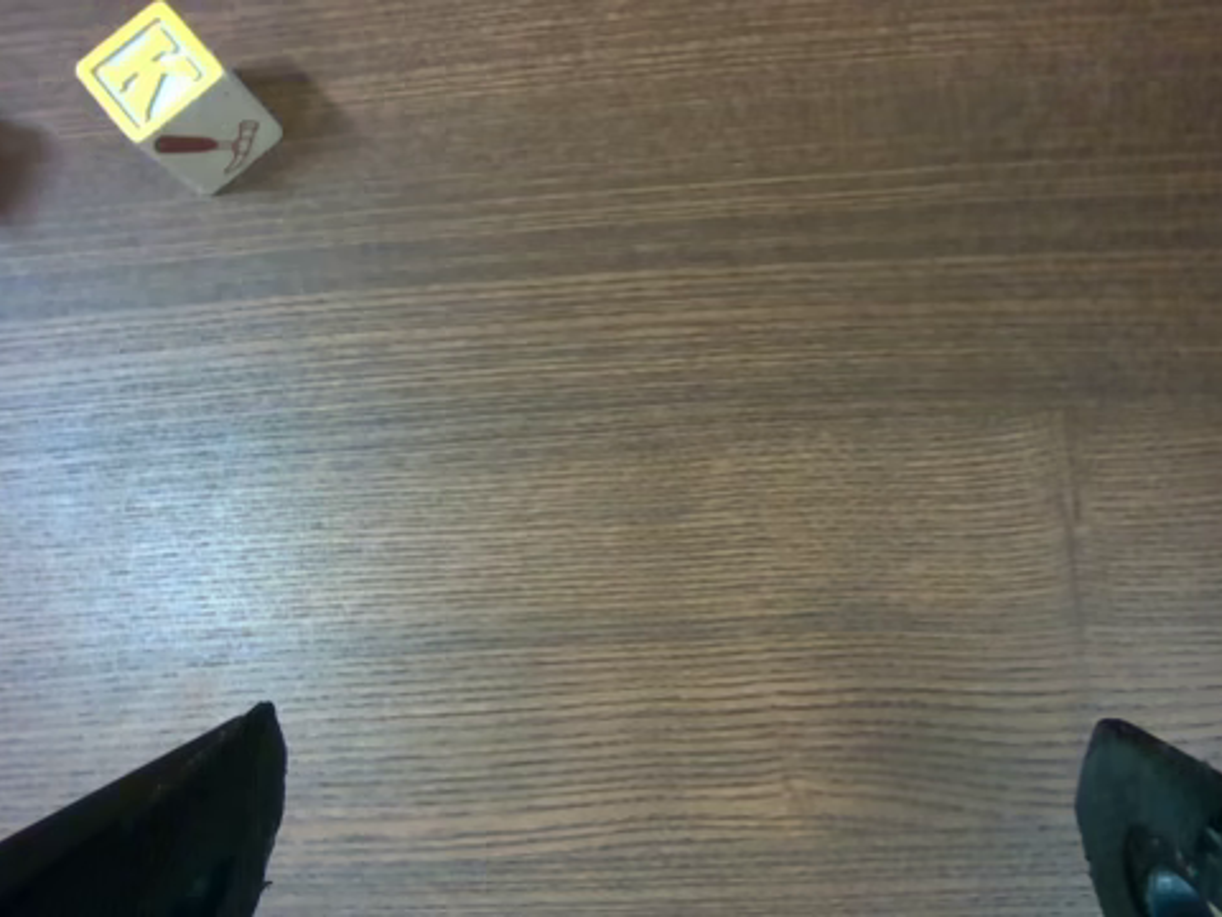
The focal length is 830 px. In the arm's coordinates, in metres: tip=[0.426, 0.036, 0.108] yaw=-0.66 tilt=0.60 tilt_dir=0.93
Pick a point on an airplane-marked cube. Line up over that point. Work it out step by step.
Airplane-marked cube: pixel (176, 103)
Where the gripper would land: (689, 671)
Error right in the picture: about -0.132 m
Error up in the picture: about 0.142 m
Picture right, in the arm's axes = (cos(yaw), sin(yaw)) = (cos(-0.66), sin(-0.66)) = (0.790, -0.613)
Picture up, in the arm's axes = (-sin(yaw), cos(yaw)) = (0.613, 0.790)
Move = error right * picture right + error up * picture up = -0.132 * (0.790, -0.613) + 0.142 * (0.613, 0.790) = (-0.017, 0.193) m
Target = tip + move = (0.426, 0.036) + (-0.017, 0.193) = (0.409, 0.229) m
Distance to move = sqrt((-0.017)^2 + 0.193^2) = 0.194 m
Lined up to begin with (within 0.02 m)? 0.194 >= 0.02, so no
